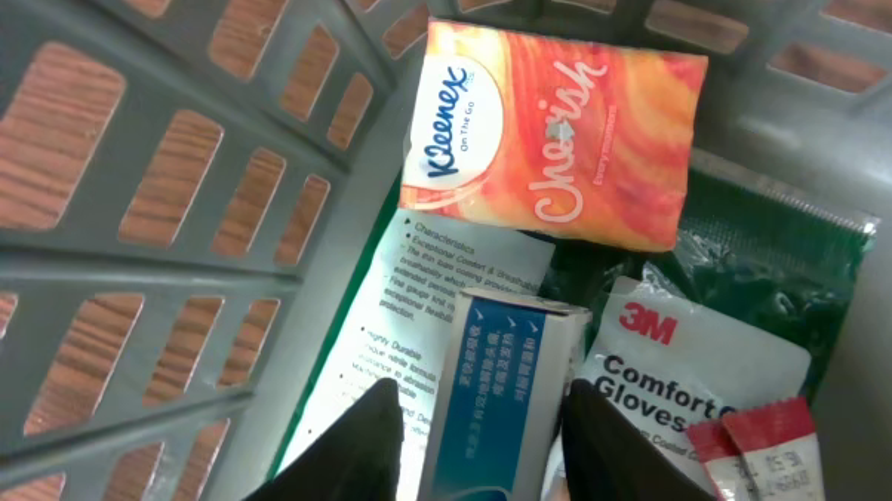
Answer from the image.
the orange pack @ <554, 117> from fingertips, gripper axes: Right: 21 millimetres, up: 45 millimetres, forward: 53 millimetres
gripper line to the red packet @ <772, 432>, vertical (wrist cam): Down: 30 millimetres
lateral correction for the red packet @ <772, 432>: Right: 79 millimetres
